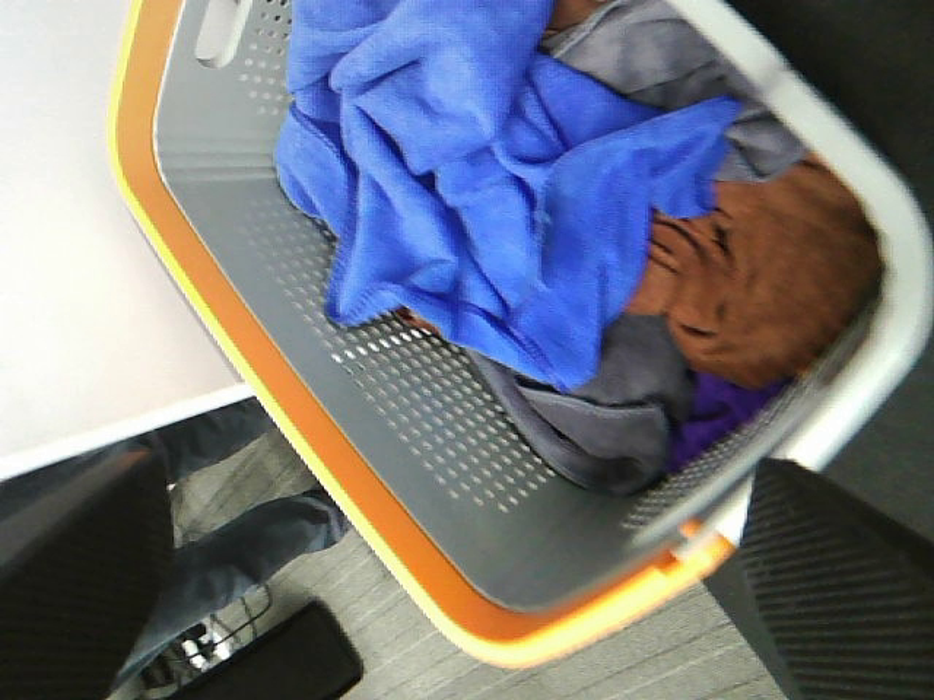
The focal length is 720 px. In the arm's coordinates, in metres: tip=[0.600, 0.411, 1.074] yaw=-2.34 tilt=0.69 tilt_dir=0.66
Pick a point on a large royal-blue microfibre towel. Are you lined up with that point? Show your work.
Large royal-blue microfibre towel: at (467, 177)
Spot straight below the gripper: (850, 263)
Error right in the image: about -0.194 m
Error up in the image: about 0.029 m
Image right, in the arm's axes = (cos(yaw), sin(yaw)) = (cos(-2.34), sin(-2.34)) = (-0.696, -0.718)
Image up, in the arm's axes = (-sin(yaw), cos(yaw)) = (0.718, -0.696)
Move = error right * image right + error up * image up = -0.194 * (-0.696, -0.718) + 0.029 * (0.718, -0.696) = (0.156, 0.119) m
Goal = tip + move = (0.600, 0.411) + (0.156, 0.119) = (0.756, 0.530) m
Length of the move = sqrt(0.156^2 + 0.119^2) = 0.196 m
Lined up (within 0.02 m)? 0.196 >= 0.02, so no
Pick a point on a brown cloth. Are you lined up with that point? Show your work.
Brown cloth: at (774, 276)
Spot straight below the gripper: (850, 263)
Error right in the image: about -0.033 m
Error up in the image: about -0.011 m
Image right, in the arm's axes = (cos(yaw), sin(yaw)) = (cos(-2.34), sin(-2.34)) = (-0.696, -0.718)
Image up, in the arm's axes = (-sin(yaw), cos(yaw)) = (0.718, -0.696)
Move = error right * image right + error up * image up = -0.033 * (-0.696, -0.718) + (-0.011) * (0.718, -0.696) = (0.015, 0.031) m
Goal = tip + move = (0.600, 0.411) + (0.015, 0.031) = (0.615, 0.442) m
Length of the move = sqrt(0.015^2 + 0.031^2) = 0.034 m
Lined up (within 0.02 m)? 0.034 >= 0.02, so no
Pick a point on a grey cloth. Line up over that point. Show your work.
Grey cloth: at (613, 423)
Spot straight below the gripper: (850, 263)
Error right in the image: about -0.093 m
Error up in the image: about -0.096 m
Image right, in the arm's axes = (cos(yaw), sin(yaw)) = (cos(-2.34), sin(-2.34)) = (-0.696, -0.718)
Image up, in the arm's axes = (-sin(yaw), cos(yaw)) = (0.718, -0.696)
Move = error right * image right + error up * image up = -0.093 * (-0.696, -0.718) + (-0.096) * (0.718, -0.696) = (-0.004, 0.134) m
Goal = tip + move = (0.600, 0.411) + (-0.004, 0.134) = (0.596, 0.545) m
Length of the move = sqrt((-0.004)^2 + 0.134^2) = 0.134 m
Lined up to begin with (within 0.02 m)? 0.134 >= 0.02, so no
